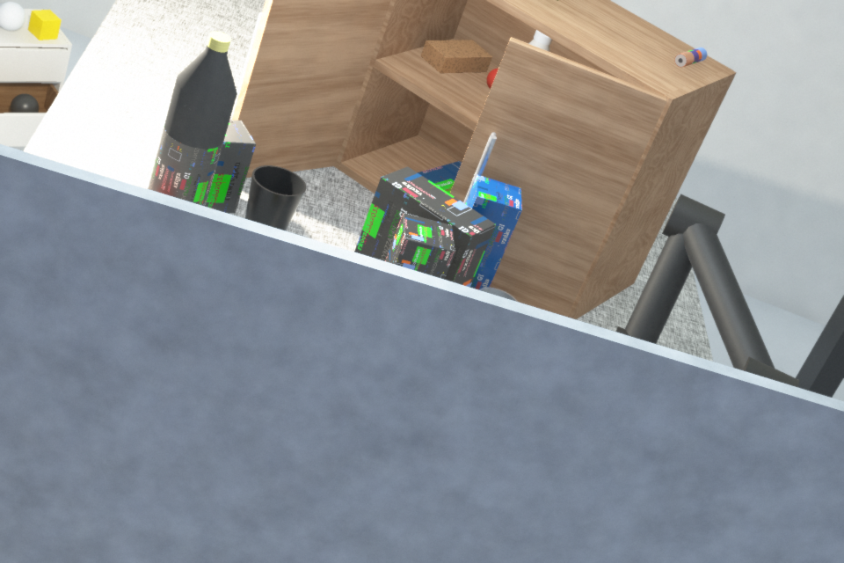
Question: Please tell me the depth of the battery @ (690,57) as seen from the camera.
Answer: 7.2 feet.

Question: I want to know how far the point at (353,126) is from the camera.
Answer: 8.0 feet.

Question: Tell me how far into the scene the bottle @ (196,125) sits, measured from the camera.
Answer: 6.7 feet.

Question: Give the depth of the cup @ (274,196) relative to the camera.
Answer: 7.0 feet.

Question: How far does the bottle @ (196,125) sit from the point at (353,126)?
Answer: 1.5 feet.

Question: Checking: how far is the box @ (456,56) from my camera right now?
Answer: 7.9 feet.

